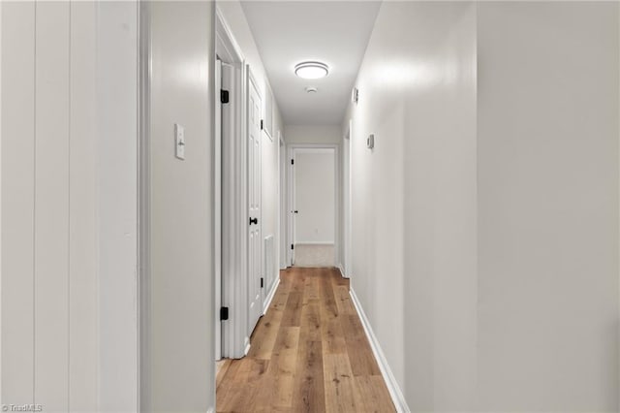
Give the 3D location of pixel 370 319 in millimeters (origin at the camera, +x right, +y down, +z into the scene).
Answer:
(461, 859, 2719)

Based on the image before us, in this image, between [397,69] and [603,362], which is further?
[397,69]

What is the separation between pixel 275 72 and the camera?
11.7ft

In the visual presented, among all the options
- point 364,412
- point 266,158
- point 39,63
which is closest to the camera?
point 39,63

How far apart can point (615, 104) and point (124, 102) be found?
131cm

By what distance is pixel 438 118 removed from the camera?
126cm

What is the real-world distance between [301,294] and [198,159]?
2.89m

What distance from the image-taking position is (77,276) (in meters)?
0.86

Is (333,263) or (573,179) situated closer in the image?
(573,179)

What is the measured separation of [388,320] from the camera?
206cm

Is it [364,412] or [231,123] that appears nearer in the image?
[364,412]

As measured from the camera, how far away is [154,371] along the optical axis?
1.11 metres

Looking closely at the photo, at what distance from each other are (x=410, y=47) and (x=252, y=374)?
78.0 inches

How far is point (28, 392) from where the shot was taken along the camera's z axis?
88 cm

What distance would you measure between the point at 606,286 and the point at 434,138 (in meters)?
0.67

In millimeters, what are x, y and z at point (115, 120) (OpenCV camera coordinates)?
(-482, -213, 887)

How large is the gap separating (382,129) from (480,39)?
1376 mm

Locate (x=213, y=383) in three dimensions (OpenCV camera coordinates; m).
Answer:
(-0.46, 0.84, 1.70)

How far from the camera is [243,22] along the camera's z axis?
246 centimetres

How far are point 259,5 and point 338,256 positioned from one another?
4.11 metres

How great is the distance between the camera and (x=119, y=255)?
0.90 m

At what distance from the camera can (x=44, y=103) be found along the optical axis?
86 centimetres

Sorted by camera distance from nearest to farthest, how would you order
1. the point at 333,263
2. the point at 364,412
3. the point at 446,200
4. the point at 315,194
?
the point at 446,200, the point at 364,412, the point at 333,263, the point at 315,194
